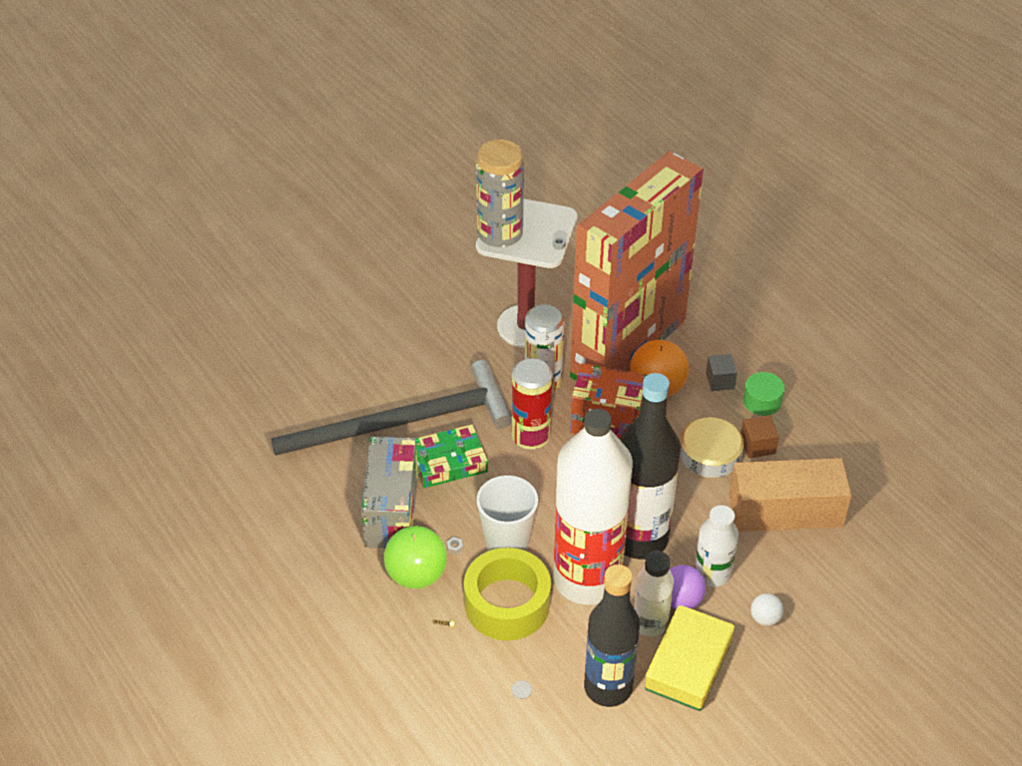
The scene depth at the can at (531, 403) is 2.1 m.
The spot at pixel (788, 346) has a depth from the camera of 2.4 m.
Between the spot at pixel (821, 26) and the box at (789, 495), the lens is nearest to the box at (789, 495).
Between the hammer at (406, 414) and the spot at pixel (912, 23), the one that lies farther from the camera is the spot at pixel (912, 23).
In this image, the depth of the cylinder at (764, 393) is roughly 2.2 m.
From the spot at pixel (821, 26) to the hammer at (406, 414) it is 1.2 m.
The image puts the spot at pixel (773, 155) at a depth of 2.6 m.
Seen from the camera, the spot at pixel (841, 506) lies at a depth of 2.1 m.
